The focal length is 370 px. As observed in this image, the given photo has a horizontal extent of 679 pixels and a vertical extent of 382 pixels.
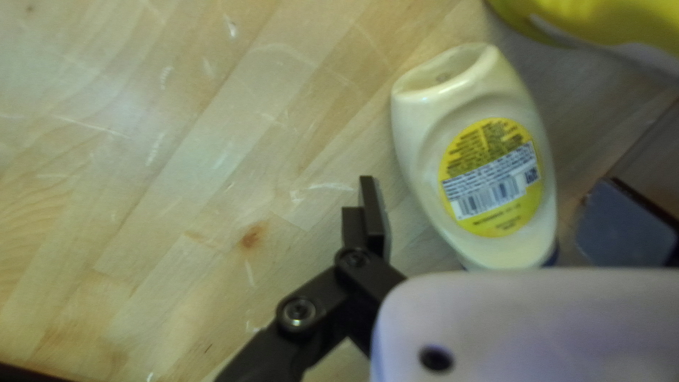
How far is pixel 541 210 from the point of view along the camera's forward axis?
6.45 inches

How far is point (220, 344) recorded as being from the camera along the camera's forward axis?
268 millimetres

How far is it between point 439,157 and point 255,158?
0.297 feet

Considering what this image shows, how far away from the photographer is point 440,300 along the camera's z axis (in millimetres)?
74

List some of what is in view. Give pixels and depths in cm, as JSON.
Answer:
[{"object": "cream squeeze bottle", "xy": [424, 135], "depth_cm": 14.8}]

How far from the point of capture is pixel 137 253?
215 mm

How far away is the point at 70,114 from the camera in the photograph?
0.167m

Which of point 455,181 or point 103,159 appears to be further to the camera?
point 103,159

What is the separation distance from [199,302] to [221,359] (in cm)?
6.5

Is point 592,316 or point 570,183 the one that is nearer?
point 592,316

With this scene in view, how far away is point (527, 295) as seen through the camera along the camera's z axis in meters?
0.074

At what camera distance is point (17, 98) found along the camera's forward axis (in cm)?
16.1

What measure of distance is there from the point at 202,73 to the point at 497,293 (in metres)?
0.144

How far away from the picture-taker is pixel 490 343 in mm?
66

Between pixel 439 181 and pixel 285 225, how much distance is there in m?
0.095

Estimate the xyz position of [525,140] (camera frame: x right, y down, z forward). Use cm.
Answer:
(7.8, -1.8, 15.1)

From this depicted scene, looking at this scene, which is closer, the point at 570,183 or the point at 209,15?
the point at 209,15

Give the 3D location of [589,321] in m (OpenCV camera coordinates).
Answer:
(0.047, 0.025, 0.069)
